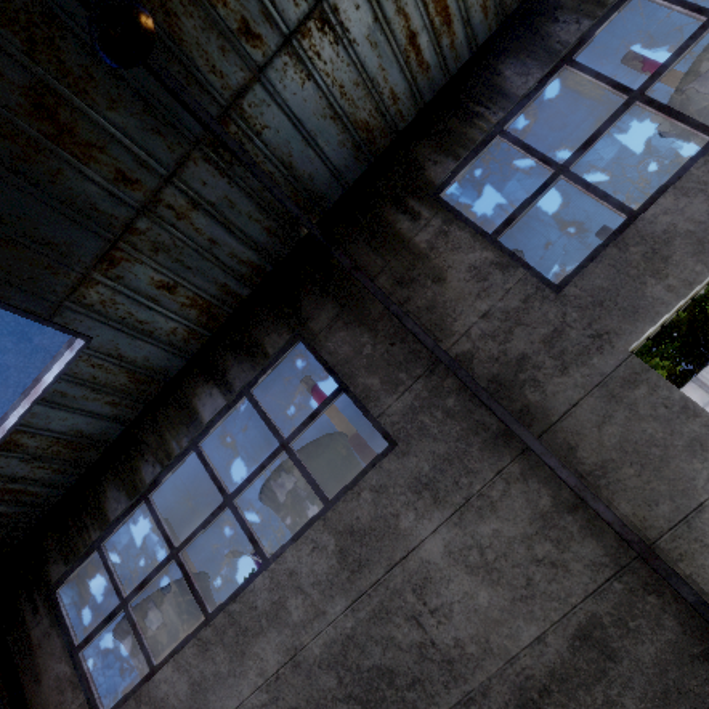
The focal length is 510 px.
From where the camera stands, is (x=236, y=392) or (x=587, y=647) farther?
(x=236, y=392)

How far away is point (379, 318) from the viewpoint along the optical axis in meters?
6.50

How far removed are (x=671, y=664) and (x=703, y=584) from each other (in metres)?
0.75

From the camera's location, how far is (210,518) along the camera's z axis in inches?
266

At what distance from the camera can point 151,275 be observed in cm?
617

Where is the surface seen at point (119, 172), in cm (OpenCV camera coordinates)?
(-245, -188, 516)

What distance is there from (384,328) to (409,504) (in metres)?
2.13

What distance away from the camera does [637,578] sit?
4.89 m

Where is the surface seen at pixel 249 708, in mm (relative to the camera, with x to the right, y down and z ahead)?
(-1248, 4141, 5885)

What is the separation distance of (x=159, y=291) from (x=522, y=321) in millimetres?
4395

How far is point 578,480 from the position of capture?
5.03 m

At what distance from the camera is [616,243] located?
5.69 metres

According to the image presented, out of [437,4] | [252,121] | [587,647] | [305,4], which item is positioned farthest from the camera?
[437,4]

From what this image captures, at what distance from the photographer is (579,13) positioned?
6.51 m

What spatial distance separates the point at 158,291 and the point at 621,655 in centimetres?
624

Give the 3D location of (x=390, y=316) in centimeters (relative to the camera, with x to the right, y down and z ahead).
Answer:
(42, -46, 645)

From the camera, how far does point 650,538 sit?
4932 mm

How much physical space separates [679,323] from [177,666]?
25.8 m

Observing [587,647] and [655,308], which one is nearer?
[587,647]

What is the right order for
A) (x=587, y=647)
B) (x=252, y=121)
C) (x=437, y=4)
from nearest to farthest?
(x=587, y=647) < (x=252, y=121) < (x=437, y=4)

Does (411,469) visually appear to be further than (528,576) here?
Yes

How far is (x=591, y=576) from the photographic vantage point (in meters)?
5.02

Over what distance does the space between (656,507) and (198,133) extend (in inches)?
231
